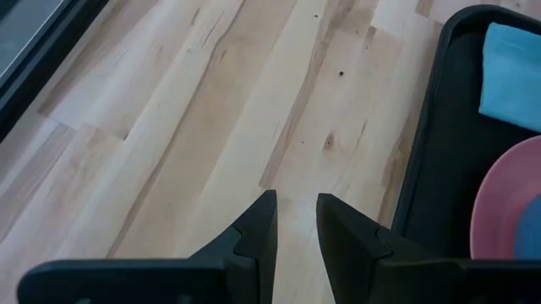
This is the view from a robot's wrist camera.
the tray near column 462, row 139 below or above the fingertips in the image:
above
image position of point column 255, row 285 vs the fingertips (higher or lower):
lower
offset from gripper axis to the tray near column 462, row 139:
right: 190 mm, down: 27 mm
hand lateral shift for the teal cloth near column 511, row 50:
right: 259 mm
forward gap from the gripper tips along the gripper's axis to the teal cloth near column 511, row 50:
233 mm
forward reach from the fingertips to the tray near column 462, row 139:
181 mm
